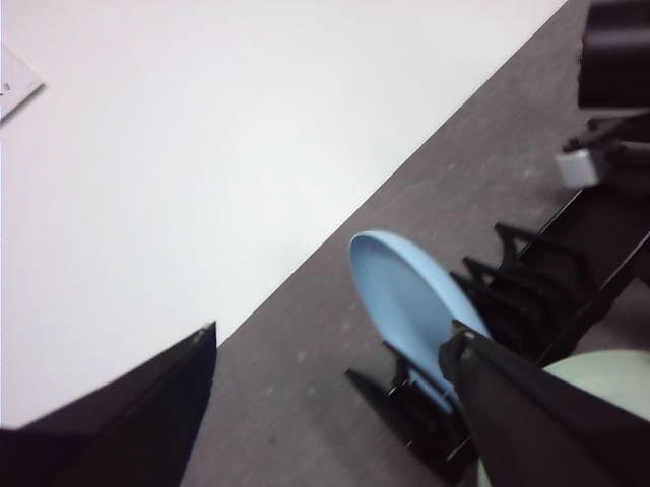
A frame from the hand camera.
Of the two, the surface at x=553, y=22 and the surface at x=557, y=321, which is closest to the camera? -> surface at x=557, y=321
how much behind the surface at x=18, y=58 is the surface at x=469, y=116
Report lengths in inches. -> 8.8
Need depth of the surface at x=251, y=362 from the camera. Report lengths in inches. -> 28.7
Is it more than 40 inches from the camera to the surface at x=219, y=205? (Y/N) -> N
Less than 10 inches from the camera: is that where the surface at x=334, y=315 is? (Y/N) -> N
What distance is there between the surface at x=251, y=362 and the surface at x=557, y=321, in inches? -> 18.4
